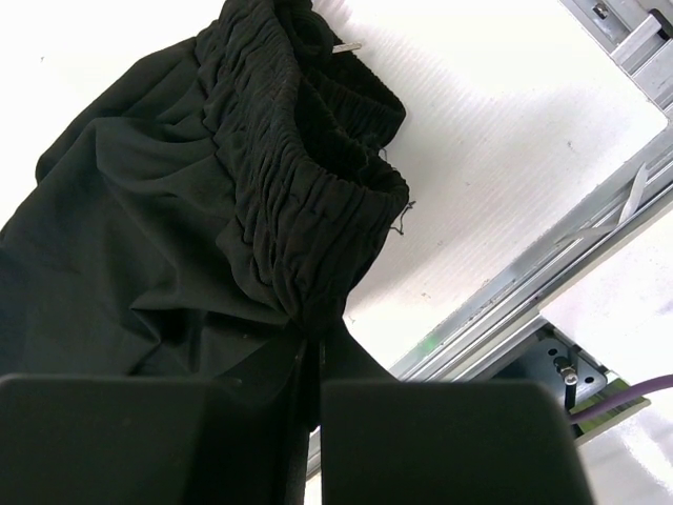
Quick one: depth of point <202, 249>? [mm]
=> 213 mm
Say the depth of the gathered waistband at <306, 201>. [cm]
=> 12.6 cm
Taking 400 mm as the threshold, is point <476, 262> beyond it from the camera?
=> No
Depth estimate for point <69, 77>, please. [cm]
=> 23.6 cm
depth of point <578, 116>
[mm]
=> 226 mm
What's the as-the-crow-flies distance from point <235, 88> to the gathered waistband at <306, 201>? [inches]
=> 3.5 in
